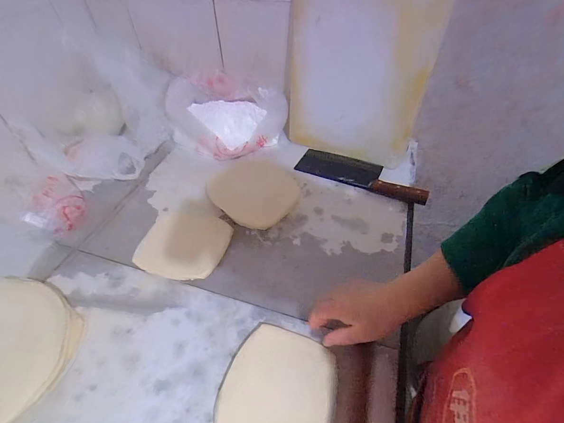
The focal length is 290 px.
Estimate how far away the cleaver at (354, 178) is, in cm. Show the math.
Endpoints: (301, 157), (428, 195)
True size ≈ 31.1 cm
Size in the image = √((428 - 301)² + (195 - 157)²) = 133 px
Depth = focal length · true size / size in the image = 290 · 31.1 / 133 = 67.8 cm
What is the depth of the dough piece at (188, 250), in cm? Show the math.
Endpoints: (137, 245), (228, 245)
True size ≈ 17.5 cm
Size in the image = 228 - 137 = 91 px
Depth = focal length · true size / size in the image = 290 · 17.5 / 91 = 55.8 cm
